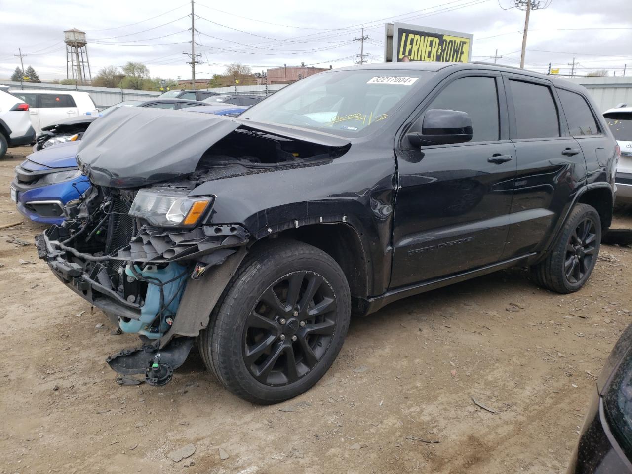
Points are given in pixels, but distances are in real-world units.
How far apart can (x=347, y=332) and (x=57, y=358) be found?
1883 mm

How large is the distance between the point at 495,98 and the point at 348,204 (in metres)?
1.65

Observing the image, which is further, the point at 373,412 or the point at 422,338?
the point at 422,338

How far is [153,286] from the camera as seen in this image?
2350 millimetres

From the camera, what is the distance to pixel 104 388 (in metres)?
2.82

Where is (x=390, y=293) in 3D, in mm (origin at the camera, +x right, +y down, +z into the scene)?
(462, 351, 3109)

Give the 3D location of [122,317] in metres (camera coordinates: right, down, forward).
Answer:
(-0.96, 0.40, 2.48)

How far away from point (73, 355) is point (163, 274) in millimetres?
1297

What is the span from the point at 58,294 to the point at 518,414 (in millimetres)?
3524

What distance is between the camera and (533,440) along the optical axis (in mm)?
2510

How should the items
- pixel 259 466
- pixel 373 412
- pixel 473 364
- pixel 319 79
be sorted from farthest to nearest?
pixel 319 79 → pixel 473 364 → pixel 373 412 → pixel 259 466

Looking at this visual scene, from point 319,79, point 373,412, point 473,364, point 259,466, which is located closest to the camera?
point 259,466

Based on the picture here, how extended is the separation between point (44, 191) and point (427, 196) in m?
4.22

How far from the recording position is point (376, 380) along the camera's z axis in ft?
9.80

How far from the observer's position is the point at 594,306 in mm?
4316

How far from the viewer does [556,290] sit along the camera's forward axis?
4457 mm

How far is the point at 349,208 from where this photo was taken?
2.69 metres

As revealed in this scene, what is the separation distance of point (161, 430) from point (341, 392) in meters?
0.98

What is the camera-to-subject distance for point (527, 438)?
2.53 m

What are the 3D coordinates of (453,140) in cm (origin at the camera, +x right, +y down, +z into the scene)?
(80, -56, 290)

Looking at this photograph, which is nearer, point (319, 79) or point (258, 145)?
point (258, 145)

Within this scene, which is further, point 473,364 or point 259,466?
point 473,364

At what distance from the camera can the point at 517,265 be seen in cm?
414
